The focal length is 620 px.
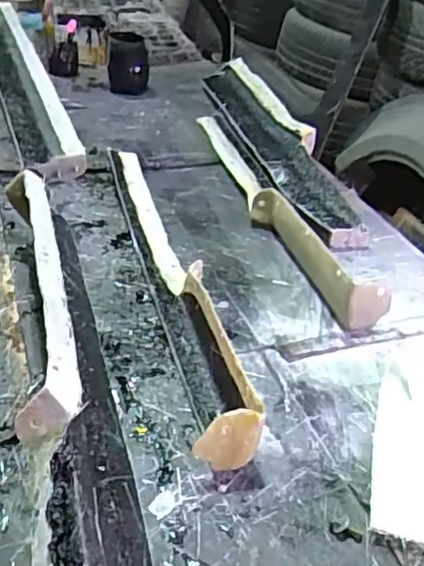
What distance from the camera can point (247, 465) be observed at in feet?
2.096

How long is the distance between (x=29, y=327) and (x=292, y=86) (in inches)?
89.45

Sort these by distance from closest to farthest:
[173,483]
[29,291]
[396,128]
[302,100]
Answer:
[173,483] → [29,291] → [396,128] → [302,100]

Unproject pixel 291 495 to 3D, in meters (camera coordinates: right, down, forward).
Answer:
(0.080, 0.213, 0.616)

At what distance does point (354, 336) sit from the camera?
0.829 meters

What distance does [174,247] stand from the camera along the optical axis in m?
0.970

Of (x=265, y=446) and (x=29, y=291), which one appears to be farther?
(x=29, y=291)

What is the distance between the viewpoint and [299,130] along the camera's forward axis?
124.7cm

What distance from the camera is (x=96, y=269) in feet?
3.007

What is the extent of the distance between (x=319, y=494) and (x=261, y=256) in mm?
458

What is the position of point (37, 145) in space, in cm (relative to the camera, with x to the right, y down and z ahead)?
(-33.6, -26.5, 117.8)

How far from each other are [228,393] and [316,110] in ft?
6.596

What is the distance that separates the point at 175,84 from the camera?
63.73 inches

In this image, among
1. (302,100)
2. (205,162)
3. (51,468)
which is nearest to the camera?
(51,468)

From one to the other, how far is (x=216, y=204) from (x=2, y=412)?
0.597 m

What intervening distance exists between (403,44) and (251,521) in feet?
7.408

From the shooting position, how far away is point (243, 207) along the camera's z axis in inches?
44.95

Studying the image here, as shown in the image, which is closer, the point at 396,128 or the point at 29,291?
the point at 29,291

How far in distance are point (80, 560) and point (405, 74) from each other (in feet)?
7.726

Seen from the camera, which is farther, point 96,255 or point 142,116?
point 142,116

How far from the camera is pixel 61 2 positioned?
205.3 cm

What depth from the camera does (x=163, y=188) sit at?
1.162m

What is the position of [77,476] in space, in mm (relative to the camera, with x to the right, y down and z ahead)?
(-117, 169, 528)
